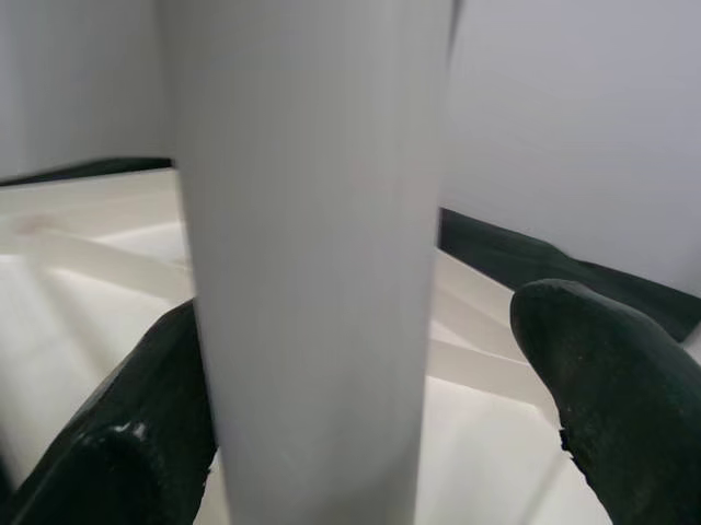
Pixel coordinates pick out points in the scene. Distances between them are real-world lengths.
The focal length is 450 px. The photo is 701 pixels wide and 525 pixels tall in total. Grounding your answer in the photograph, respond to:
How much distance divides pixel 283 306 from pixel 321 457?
24 mm

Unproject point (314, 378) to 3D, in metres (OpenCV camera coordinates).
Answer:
(-0.005, 0.017, 0.061)

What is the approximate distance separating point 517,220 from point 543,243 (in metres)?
0.040

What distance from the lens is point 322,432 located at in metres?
0.063

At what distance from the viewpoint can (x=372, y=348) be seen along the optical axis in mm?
62

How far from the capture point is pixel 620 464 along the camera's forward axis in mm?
65

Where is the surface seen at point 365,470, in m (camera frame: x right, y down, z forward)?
(0.003, 0.033, 0.068)

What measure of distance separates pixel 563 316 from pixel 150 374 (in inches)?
2.78

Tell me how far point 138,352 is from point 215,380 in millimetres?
13

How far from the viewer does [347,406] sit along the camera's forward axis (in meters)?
0.063

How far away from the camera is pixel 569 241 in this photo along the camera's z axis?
50.0cm

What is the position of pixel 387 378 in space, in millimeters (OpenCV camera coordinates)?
(6, 18, 65)

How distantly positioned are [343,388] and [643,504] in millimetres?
45

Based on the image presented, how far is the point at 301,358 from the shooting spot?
0.198 ft

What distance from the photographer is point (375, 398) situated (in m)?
0.064

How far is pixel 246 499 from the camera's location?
7.2 centimetres

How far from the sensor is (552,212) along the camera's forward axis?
19.70 inches
